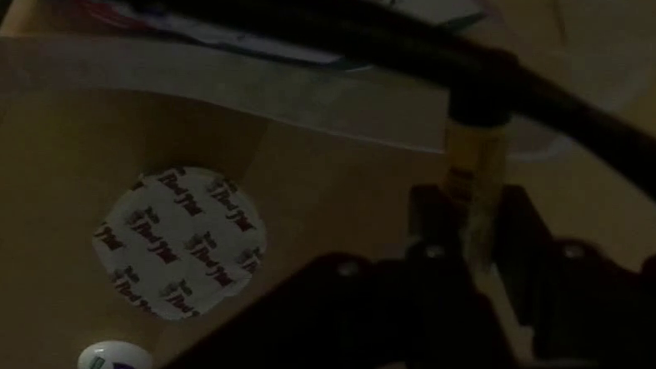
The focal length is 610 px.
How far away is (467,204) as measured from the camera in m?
0.155

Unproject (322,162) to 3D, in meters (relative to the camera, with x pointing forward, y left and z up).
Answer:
(0.501, 0.004, 0.019)

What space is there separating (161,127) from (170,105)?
18 mm

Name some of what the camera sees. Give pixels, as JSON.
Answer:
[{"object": "marker", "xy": [473, 157]}]

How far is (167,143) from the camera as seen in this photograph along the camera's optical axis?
0.456 meters

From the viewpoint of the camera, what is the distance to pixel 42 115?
0.428 m

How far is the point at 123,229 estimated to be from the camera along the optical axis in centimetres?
37.6

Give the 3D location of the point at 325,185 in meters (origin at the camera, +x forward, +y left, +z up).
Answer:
(0.506, 0.002, -0.001)

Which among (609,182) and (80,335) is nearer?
(80,335)

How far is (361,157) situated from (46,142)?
0.771ft

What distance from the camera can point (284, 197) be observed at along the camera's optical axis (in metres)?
0.497

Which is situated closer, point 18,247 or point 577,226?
point 18,247

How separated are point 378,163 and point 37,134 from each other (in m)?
0.257

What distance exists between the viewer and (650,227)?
62.9 centimetres

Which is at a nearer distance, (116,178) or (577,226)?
(116,178)

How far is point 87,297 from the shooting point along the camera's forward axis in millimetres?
466

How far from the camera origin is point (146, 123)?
0.449m

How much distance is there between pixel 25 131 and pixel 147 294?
0.464 ft
